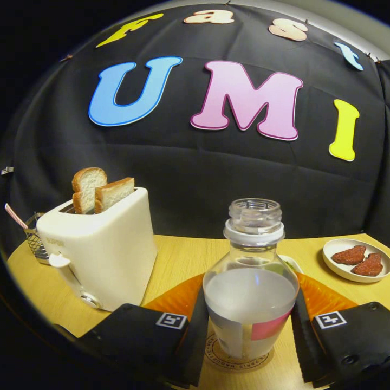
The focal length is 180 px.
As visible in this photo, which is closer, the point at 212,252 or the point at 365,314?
the point at 365,314

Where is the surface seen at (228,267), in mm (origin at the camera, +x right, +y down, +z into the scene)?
(18, 49, 96)

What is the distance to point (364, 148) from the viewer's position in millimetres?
485

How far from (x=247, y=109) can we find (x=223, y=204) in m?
0.343

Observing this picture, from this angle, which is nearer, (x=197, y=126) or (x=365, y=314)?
(x=365, y=314)

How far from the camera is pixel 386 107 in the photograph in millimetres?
415

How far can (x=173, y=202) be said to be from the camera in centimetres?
52.9

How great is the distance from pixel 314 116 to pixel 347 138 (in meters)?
0.197

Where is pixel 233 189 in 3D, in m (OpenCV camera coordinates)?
(0.114, -0.020, 0.520)

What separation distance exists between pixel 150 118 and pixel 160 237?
386 mm

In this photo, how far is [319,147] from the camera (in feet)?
1.601

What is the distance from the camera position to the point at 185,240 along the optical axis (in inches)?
17.86

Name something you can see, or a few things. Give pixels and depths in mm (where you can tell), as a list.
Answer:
- wire basket (34, 238)
- white two-slot toaster (99, 257)
- round light coaster (232, 362)
- small white oval plate (335, 248): 321 mm
- orange mat (321, 297): 69 mm

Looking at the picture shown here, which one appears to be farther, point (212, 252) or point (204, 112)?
point (204, 112)

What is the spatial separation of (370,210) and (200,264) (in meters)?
0.894

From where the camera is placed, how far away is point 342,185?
0.522 metres

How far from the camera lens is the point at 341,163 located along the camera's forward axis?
501 millimetres

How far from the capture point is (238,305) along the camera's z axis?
0.077 meters
